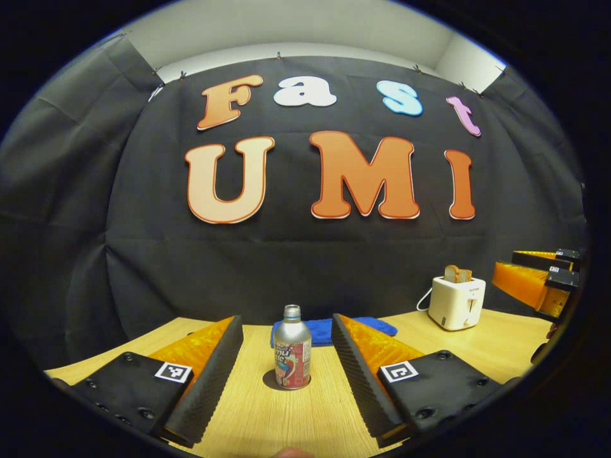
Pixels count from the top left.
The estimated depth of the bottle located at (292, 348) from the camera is 26.0 cm.
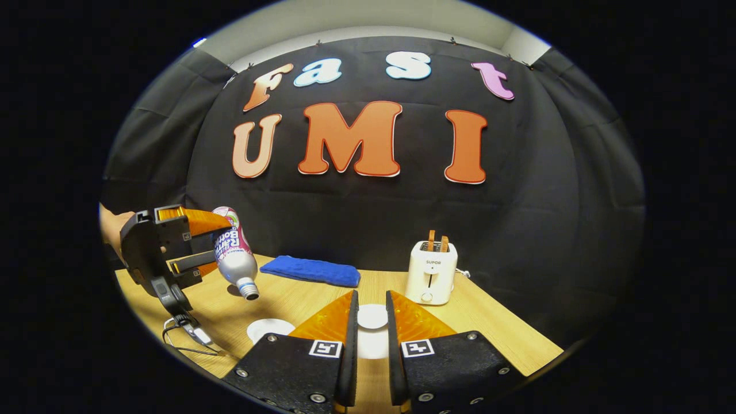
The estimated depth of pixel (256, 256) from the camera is 69.5 cm.
